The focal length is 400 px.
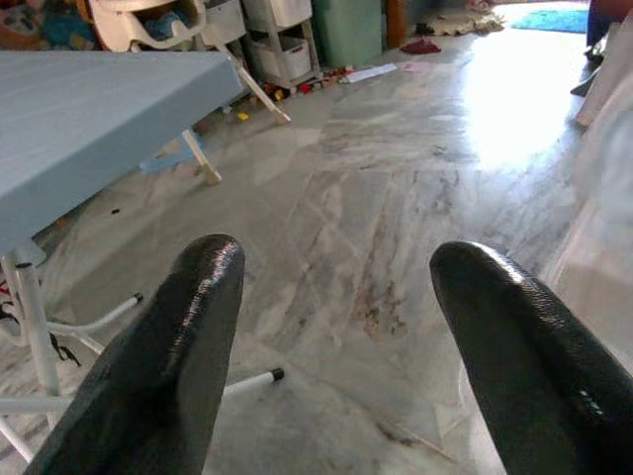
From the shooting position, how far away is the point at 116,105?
0.43 m

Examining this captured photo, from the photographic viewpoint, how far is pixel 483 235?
3.702ft

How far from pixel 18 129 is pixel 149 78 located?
15.2 centimetres

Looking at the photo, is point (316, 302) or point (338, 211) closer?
point (316, 302)

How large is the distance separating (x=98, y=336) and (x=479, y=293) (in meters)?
1.21

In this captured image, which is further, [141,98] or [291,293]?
[291,293]

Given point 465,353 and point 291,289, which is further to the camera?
point 291,289

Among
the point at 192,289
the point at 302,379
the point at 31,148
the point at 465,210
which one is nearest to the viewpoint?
the point at 192,289

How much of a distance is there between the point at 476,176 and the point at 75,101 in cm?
117.3

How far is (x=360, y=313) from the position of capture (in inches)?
39.70

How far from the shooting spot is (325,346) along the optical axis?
95.7 centimetres

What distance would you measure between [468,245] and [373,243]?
1082mm

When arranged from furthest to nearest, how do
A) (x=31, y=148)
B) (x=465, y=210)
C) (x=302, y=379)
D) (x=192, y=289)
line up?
(x=465, y=210) > (x=302, y=379) > (x=31, y=148) > (x=192, y=289)

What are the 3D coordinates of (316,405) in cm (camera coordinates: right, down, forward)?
(-0.7, 37.0, 86.5)

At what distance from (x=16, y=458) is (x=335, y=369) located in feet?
2.39

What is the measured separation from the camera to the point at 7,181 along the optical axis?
0.34m

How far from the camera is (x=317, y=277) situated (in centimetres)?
111.7

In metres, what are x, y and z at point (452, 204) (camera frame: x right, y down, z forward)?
(0.414, -0.099, 1.241)

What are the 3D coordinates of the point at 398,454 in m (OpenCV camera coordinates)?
(0.153, 0.432, 0.777)

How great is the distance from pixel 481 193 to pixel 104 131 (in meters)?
1.13

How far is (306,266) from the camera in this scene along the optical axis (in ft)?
3.78

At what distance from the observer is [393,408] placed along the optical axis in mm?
836

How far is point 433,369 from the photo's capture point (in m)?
0.88
